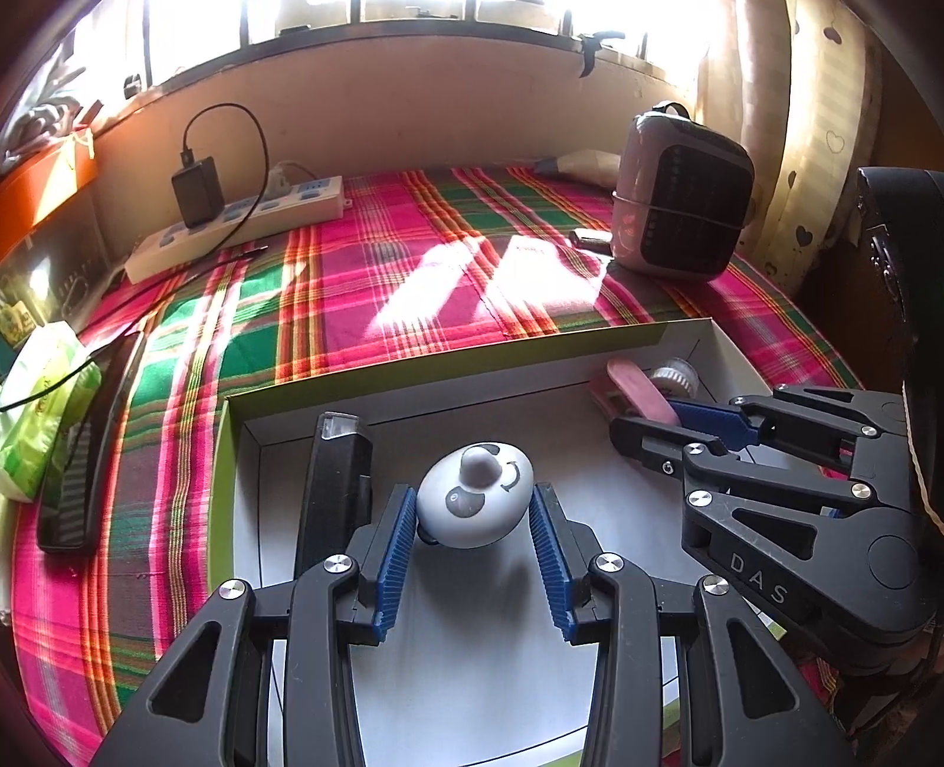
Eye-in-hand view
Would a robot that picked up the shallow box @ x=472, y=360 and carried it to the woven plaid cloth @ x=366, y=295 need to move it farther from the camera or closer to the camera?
farther
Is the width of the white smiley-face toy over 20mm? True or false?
true
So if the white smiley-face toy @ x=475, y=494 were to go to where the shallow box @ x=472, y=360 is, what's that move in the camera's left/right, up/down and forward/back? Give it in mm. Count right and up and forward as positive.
(-1, +44, +34)
